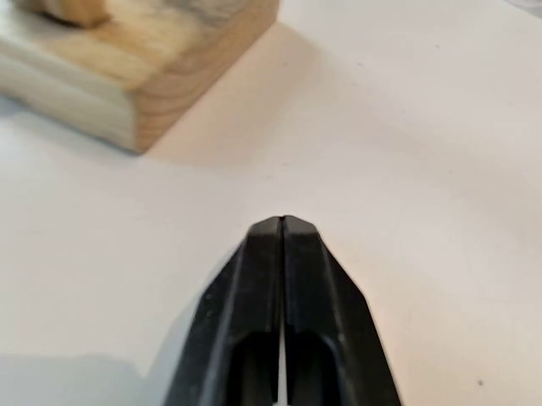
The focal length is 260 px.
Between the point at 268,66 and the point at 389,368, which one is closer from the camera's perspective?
the point at 389,368

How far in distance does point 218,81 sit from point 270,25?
76 mm

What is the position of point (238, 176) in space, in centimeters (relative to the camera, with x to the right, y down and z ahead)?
(-1.6, -1.6, 10.8)

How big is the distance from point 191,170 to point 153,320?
5.8 cm

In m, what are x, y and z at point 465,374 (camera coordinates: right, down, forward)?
(0.063, 0.052, 0.084)

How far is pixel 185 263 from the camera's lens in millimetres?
86

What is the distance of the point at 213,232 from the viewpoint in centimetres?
9.3

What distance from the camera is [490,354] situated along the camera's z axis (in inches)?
3.52

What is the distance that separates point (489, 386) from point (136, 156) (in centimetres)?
15.1

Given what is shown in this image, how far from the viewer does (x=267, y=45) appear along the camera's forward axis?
16.1 cm

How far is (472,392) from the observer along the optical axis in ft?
0.267

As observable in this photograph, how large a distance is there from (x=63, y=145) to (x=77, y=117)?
0.014 metres

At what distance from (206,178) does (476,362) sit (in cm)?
11.8

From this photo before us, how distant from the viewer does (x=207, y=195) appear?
10.1 cm

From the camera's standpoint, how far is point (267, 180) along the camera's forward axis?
110mm

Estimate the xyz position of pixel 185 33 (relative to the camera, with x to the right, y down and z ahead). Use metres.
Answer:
(-0.043, -0.086, 0.121)

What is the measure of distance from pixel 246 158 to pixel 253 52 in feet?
0.271

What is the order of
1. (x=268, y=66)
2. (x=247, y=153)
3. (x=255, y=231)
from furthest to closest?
(x=268, y=66) → (x=247, y=153) → (x=255, y=231)

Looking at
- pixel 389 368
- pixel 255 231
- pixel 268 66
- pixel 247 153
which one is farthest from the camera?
pixel 268 66

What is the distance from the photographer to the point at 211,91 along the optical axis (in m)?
0.127

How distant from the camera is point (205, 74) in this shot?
0.417ft

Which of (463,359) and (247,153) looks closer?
(463,359)

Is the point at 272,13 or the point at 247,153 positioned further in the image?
the point at 272,13
